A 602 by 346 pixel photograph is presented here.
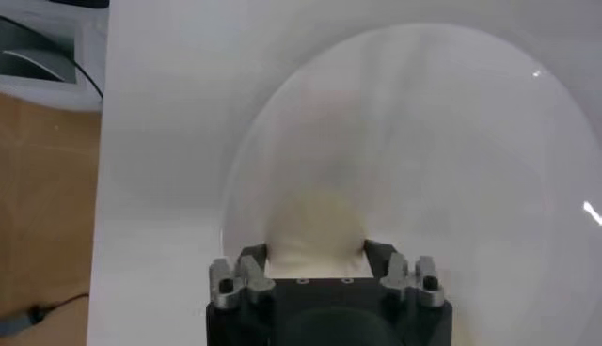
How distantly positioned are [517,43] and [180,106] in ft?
0.92

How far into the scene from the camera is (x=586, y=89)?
0.27m

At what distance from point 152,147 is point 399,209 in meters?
0.20

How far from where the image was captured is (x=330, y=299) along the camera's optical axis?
14.8 cm

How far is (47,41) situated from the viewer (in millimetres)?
719

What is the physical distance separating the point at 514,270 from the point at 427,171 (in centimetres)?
11.9

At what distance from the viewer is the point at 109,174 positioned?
232 millimetres

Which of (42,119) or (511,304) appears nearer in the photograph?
(511,304)

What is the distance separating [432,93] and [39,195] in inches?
43.21

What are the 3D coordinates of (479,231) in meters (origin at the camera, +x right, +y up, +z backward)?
(0.149, -0.045, -0.261)

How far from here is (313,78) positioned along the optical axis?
0.22m

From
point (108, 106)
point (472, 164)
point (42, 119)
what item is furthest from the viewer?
point (42, 119)

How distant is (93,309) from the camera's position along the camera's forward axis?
237mm

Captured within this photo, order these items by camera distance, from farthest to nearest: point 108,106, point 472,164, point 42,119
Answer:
point 42,119, point 472,164, point 108,106

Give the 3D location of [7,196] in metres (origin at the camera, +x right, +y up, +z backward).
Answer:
(-0.859, -0.053, -0.890)

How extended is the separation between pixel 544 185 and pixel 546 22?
0.452 feet

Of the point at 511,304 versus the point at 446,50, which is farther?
the point at 511,304

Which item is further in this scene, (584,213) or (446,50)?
(584,213)

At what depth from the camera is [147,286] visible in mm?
240

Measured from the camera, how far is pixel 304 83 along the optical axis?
22.3 cm

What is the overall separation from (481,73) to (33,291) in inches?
48.83

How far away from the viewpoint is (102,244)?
0.23 meters

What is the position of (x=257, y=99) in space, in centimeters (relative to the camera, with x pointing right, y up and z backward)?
(-3.5, 6.1, -23.9)
